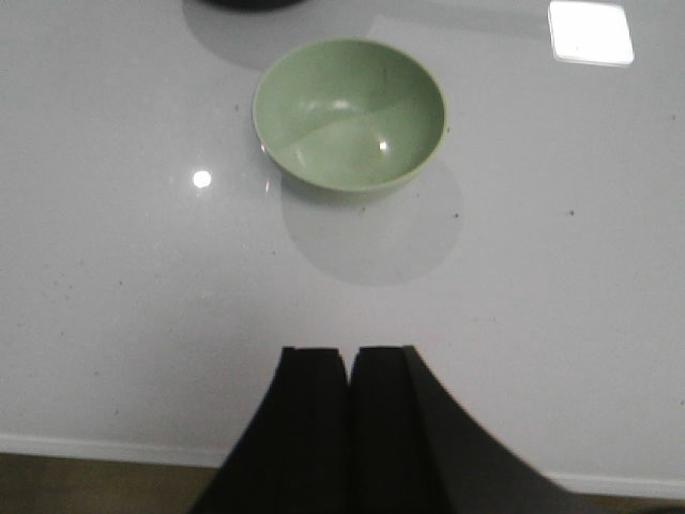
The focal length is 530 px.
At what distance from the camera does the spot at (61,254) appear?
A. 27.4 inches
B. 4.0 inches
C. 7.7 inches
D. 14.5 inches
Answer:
D
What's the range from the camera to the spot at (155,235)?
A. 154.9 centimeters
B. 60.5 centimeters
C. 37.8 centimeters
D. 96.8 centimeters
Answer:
C
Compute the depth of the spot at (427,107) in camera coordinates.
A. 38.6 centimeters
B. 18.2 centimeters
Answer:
A
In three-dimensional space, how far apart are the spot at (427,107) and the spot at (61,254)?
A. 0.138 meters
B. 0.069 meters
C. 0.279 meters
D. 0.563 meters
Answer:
C
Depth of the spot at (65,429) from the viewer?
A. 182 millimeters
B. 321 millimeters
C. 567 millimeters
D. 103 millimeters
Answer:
B
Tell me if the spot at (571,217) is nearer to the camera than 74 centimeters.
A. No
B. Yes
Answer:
B
